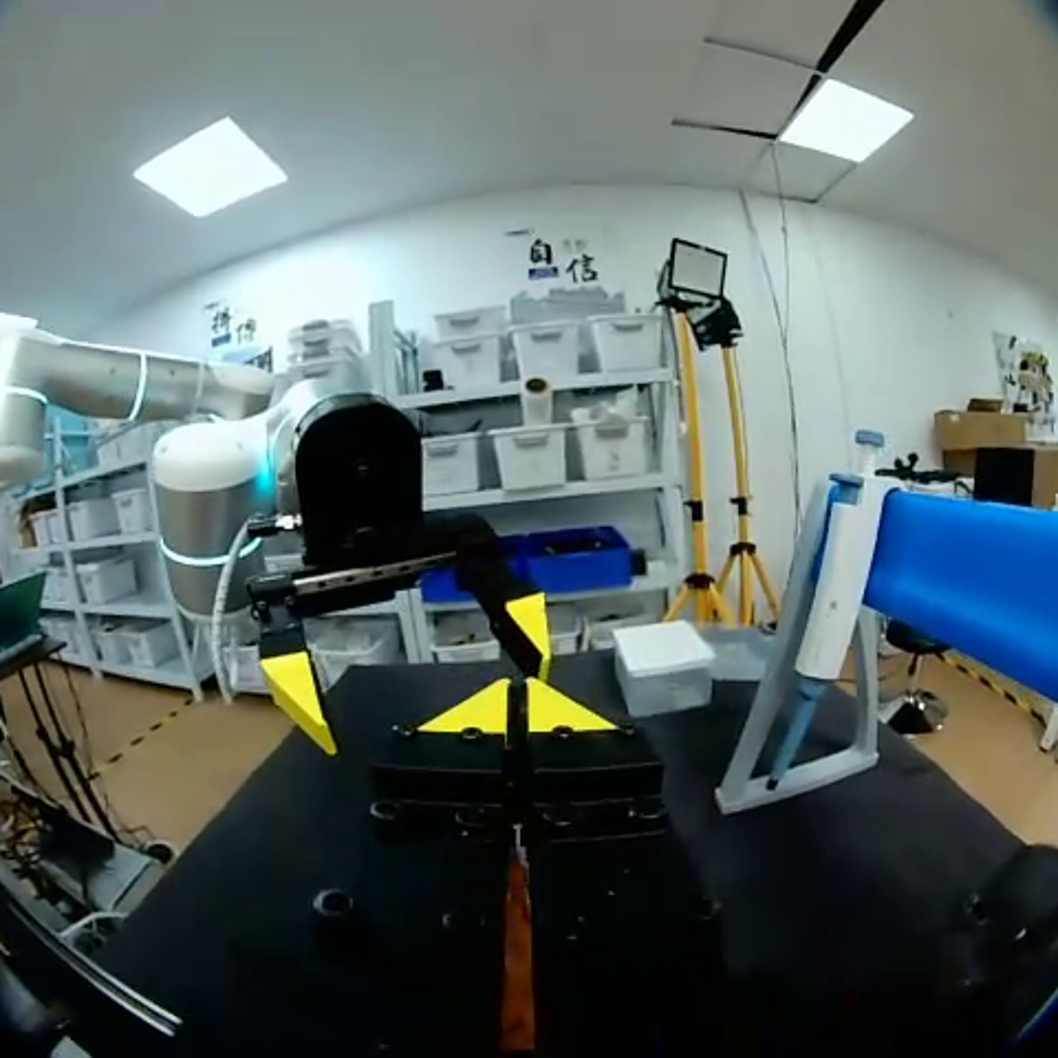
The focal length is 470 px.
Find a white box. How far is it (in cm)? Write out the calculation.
Position in the image: (527, 450)
Opposite edges: (496, 460), (564, 454)
Size in pixels = sqrt((564 - 496)^2 + (460 - 454)^2) = 68 px
Real size: about 25.6 cm
Depth = focal length * real size / size in pixels = 470 * 25.6 / 68 = 176.9 cm
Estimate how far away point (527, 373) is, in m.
1.819
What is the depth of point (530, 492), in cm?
179.1
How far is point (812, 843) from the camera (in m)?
0.236
